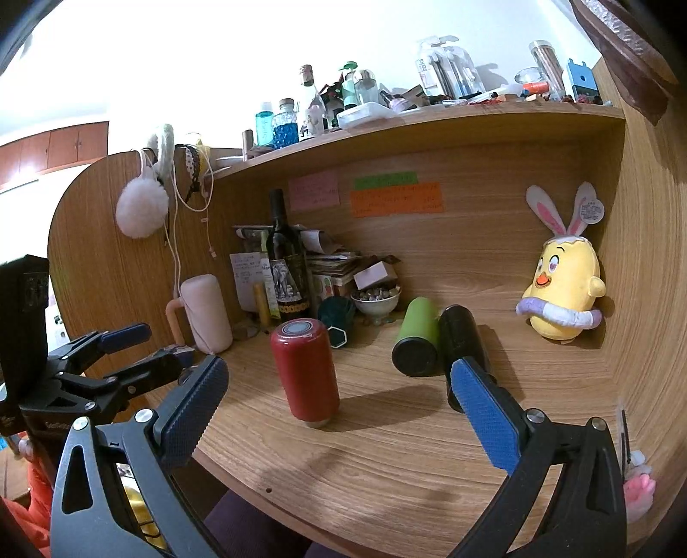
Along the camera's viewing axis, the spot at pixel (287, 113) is 41 centimetres out.
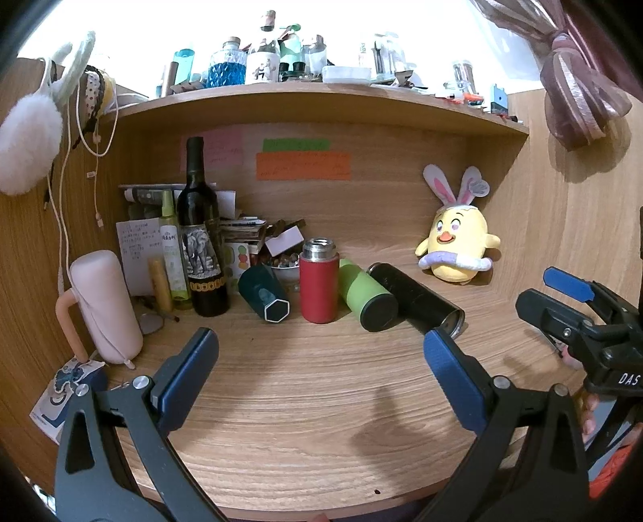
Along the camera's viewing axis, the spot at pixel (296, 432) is 20 centimetres out.
